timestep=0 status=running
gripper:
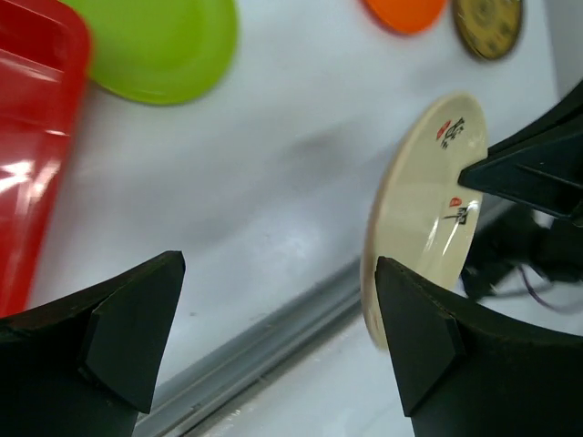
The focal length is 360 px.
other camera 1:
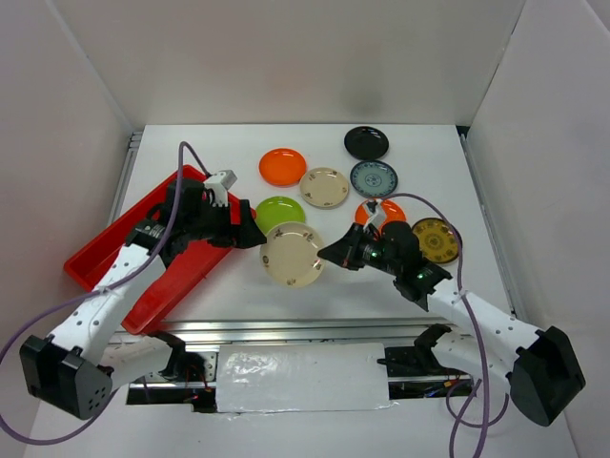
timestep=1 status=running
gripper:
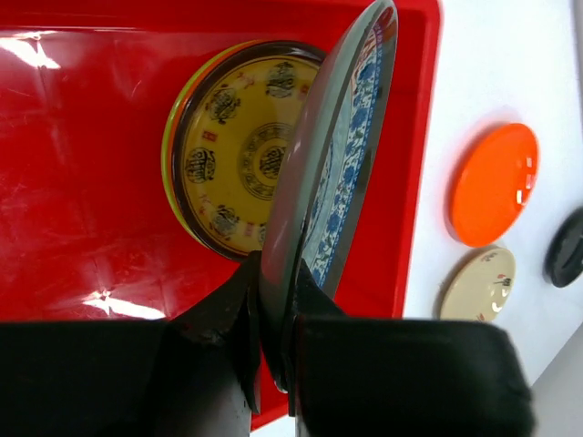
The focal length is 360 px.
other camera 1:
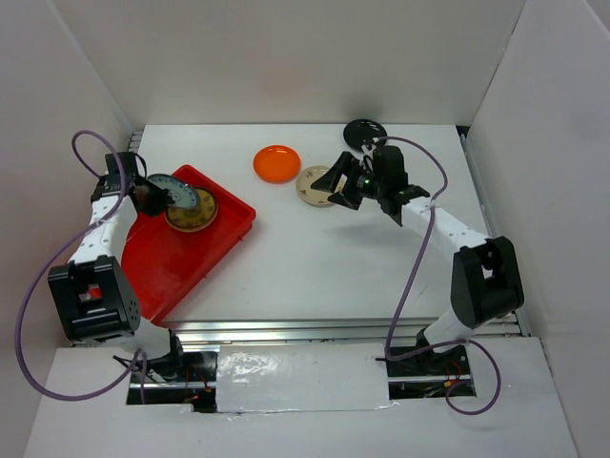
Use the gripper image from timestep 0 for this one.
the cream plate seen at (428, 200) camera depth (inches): 9.2
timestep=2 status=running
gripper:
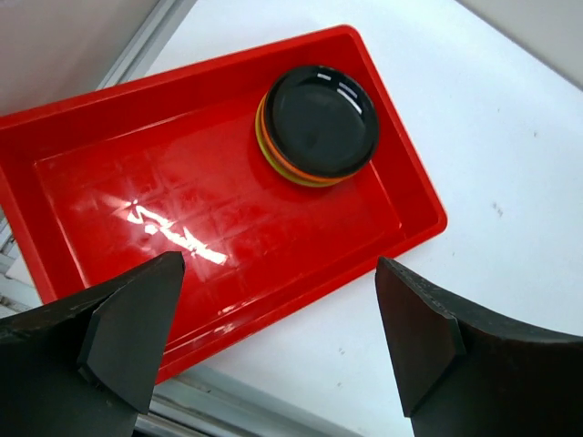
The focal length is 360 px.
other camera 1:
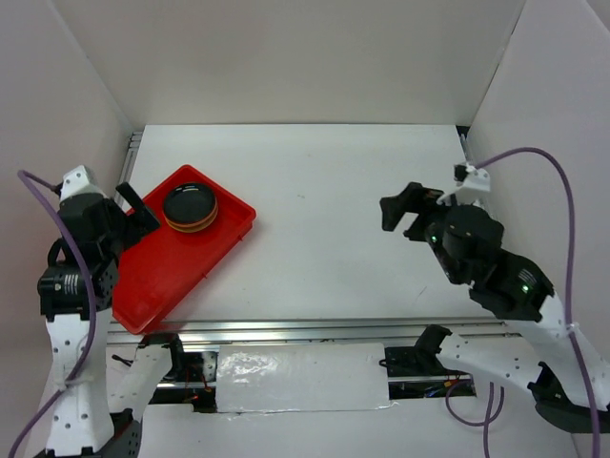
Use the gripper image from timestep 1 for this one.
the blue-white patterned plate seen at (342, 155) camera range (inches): 7.3
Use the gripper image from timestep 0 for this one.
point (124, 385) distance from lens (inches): 4.0
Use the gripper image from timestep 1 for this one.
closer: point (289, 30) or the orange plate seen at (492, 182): point (289, 30)
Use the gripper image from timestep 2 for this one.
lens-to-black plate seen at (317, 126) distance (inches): 17.2
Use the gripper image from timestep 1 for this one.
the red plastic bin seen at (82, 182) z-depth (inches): 8.4
